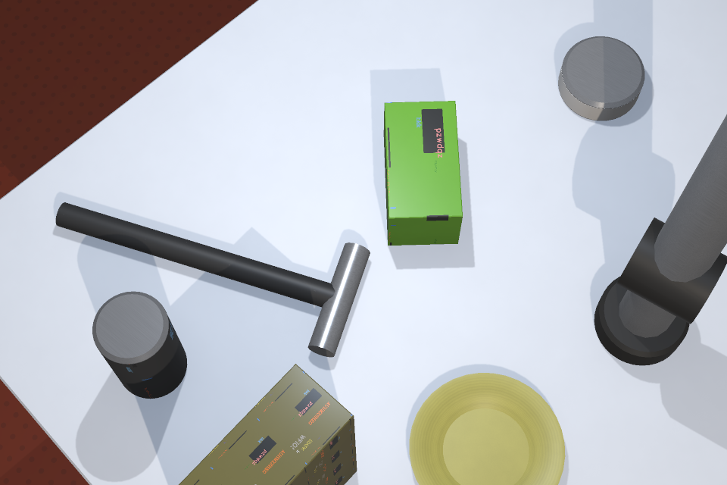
The depth at the spot at pixel (541, 70) is 127.1 cm.
Measured from the camera, the can at (600, 78) is 122.7 cm away.
Measured in 3D, the distance from the can at (600, 78) to the hammer at (238, 268) is 41.6 cm.
